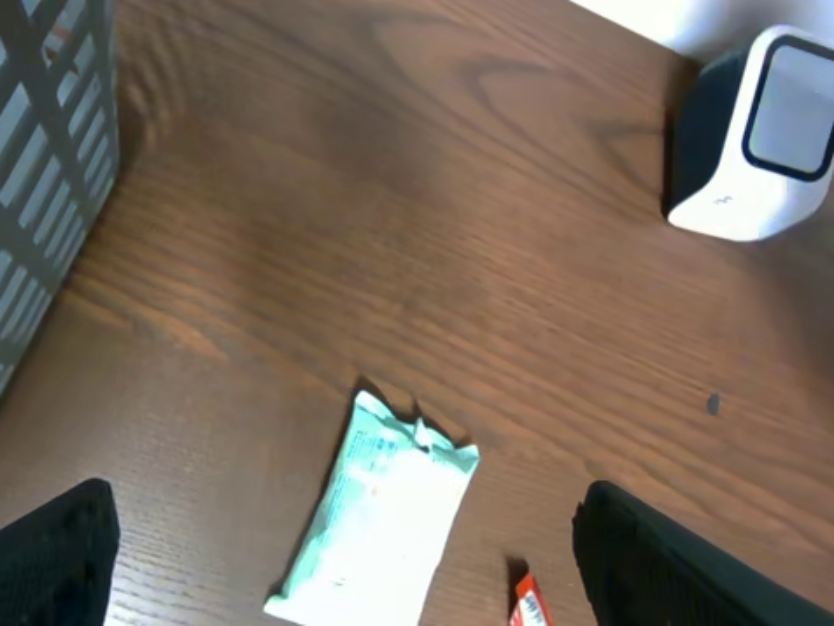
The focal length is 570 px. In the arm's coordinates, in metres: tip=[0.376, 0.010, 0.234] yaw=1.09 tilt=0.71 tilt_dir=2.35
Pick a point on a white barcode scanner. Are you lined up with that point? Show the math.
White barcode scanner: at (764, 109)
Going straight down, the gripper lands at: (233, 456)
Offset right in the image ≈ 0.328 m
Offset up in the image ≈ 0.222 m
Image right, in the arm's axes = (cos(yaw), sin(yaw)) = (cos(1.09), sin(1.09)) = (0.462, 0.887)
Image up, in the arm's axes = (-sin(yaw), cos(yaw)) = (-0.887, 0.462)
Move = offset right × image right + offset up × image up = 0.328 × (0.462, 0.887) + 0.222 × (-0.887, 0.462) = (-0.045, 0.394) m
New position = tip + move = (0.376, 0.010) + (-0.045, 0.394) = (0.331, 0.404) m
Length of the move = √((-0.045)² + 0.394²) = 0.397 m
Lined up (within 0.02 m)? 0.397 ≥ 0.02, so no
